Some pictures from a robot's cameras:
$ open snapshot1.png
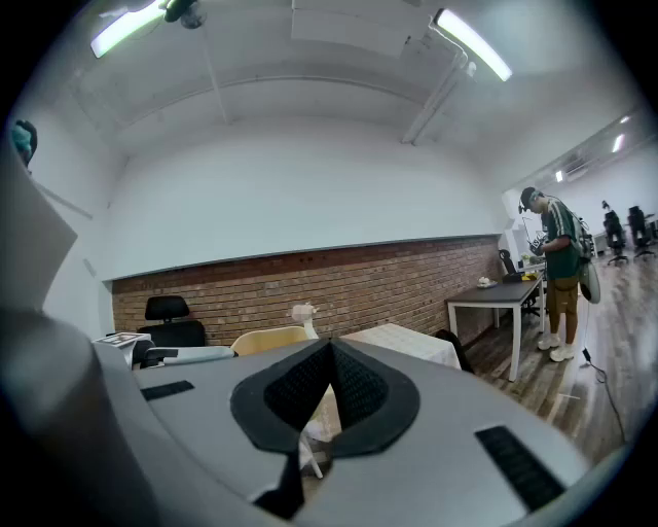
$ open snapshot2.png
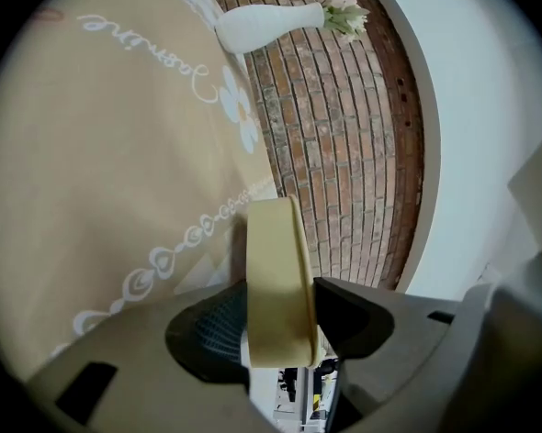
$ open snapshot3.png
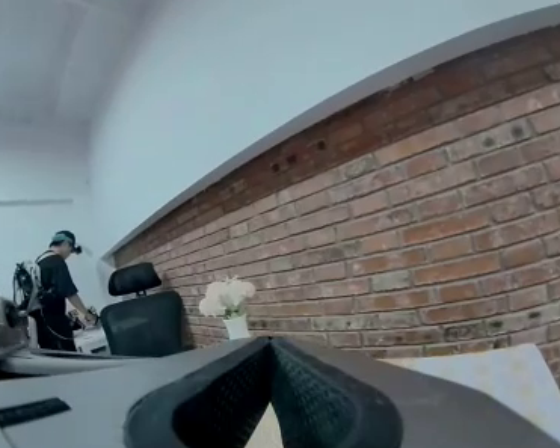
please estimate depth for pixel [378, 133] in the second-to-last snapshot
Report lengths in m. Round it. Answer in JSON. {"estimate_m": 0.4}
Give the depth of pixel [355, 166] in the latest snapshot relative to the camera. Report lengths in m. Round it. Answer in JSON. {"estimate_m": 0.7}
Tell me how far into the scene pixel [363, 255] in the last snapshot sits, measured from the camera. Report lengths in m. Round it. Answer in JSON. {"estimate_m": 0.7}
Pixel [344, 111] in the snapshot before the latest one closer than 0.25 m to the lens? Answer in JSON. {"estimate": false}
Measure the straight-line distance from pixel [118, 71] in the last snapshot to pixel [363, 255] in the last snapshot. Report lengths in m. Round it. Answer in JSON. {"estimate_m": 2.5}
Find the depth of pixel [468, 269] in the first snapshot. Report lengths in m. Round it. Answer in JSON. {"estimate_m": 1.7}
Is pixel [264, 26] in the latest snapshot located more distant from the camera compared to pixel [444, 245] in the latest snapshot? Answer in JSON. {"estimate": true}
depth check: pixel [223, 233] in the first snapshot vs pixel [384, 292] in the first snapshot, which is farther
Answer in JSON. {"estimate": "pixel [384, 292] in the first snapshot"}
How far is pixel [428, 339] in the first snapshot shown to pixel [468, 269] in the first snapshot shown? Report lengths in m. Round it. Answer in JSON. {"estimate_m": 1.7}
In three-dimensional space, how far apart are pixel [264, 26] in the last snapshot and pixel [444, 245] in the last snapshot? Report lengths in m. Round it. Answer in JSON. {"estimate_m": 0.9}
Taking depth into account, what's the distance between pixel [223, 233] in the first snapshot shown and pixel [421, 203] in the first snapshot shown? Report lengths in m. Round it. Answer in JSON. {"estimate_m": 2.0}
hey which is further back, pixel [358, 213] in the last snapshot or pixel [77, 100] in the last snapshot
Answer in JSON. {"estimate": "pixel [77, 100] in the last snapshot"}
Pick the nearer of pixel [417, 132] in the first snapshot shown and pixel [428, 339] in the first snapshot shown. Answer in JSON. {"estimate": "pixel [428, 339] in the first snapshot shown"}
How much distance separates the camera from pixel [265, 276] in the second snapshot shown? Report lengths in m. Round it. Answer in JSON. {"estimate_m": 0.1}
